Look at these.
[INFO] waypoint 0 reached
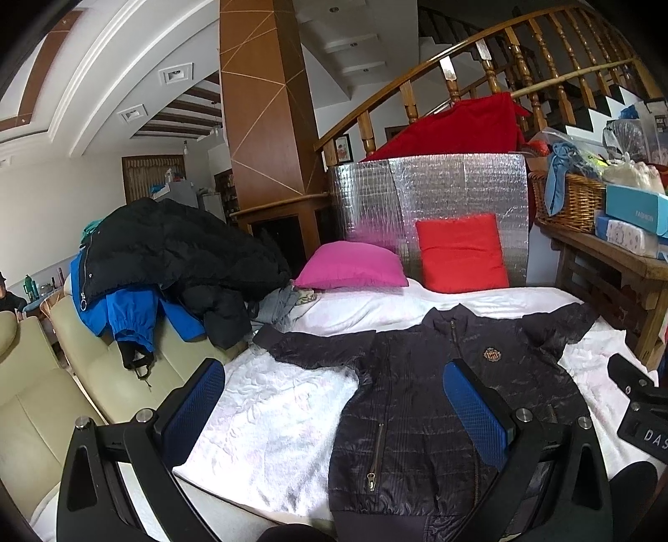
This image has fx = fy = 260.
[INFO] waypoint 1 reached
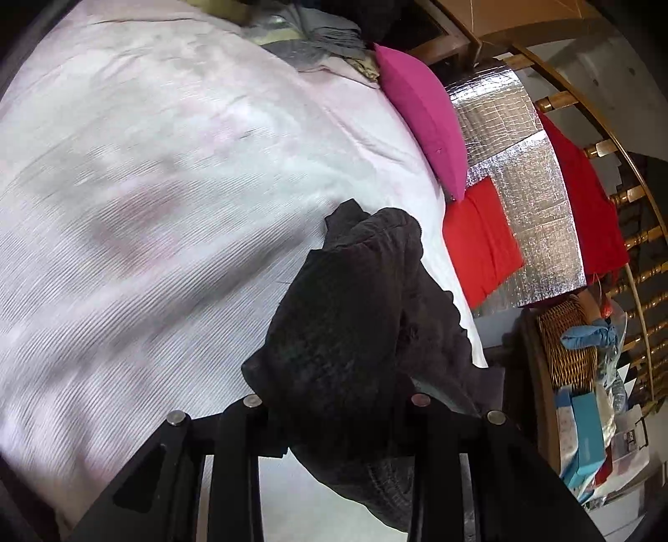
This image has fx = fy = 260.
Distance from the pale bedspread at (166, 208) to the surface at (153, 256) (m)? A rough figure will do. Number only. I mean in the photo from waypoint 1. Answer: 0.03
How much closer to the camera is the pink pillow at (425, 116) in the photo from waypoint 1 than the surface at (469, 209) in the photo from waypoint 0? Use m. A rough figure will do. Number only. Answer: 0.60
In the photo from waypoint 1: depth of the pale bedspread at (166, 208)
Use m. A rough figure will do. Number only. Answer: 0.13
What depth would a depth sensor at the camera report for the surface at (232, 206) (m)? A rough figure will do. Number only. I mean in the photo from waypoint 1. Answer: 0.17
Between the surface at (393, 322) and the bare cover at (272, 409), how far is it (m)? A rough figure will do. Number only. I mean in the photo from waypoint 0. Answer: 0.47
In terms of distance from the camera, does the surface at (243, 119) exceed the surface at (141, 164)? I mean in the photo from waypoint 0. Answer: No.
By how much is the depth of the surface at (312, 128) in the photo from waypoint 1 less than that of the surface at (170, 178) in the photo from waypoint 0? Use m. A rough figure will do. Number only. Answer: 3.28
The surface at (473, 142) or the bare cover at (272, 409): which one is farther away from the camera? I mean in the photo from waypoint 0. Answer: surface at (473, 142)
